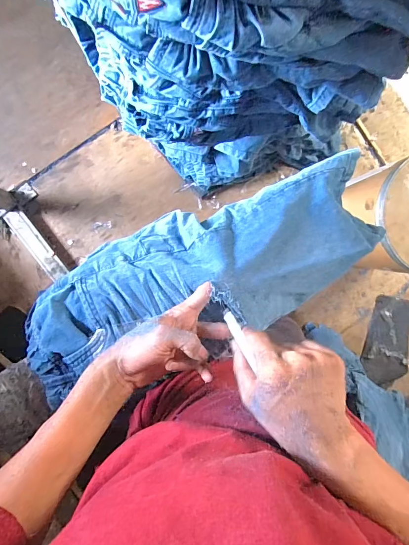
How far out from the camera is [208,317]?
0.439 m

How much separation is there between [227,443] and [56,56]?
1378 mm

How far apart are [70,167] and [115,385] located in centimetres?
119.6

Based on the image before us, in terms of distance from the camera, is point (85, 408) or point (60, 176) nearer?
point (85, 408)

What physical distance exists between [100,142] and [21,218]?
41.7 centimetres

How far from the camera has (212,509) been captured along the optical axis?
246 mm

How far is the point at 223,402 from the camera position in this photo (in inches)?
15.62

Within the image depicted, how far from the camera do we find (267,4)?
37.3 centimetres

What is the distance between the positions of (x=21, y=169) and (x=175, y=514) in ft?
4.564

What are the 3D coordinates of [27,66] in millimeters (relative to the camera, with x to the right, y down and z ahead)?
(-685, -796, 1343)

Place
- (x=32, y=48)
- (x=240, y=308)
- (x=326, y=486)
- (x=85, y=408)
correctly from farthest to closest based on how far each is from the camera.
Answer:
(x=32, y=48)
(x=240, y=308)
(x=85, y=408)
(x=326, y=486)

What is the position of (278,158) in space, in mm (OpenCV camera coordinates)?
(284, -439, 1333)

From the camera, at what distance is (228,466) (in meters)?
0.284

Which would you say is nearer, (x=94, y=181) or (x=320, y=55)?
(x=320, y=55)

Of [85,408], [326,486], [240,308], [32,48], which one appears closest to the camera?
[326,486]

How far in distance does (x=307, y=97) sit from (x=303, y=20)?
0.200m

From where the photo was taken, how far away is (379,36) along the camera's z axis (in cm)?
48.4

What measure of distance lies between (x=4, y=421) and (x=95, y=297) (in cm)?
22.8

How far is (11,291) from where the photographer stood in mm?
1358

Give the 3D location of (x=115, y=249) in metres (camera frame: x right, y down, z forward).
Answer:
(-0.121, -0.031, 0.474)

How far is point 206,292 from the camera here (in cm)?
41.3

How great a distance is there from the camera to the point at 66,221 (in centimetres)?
136.6
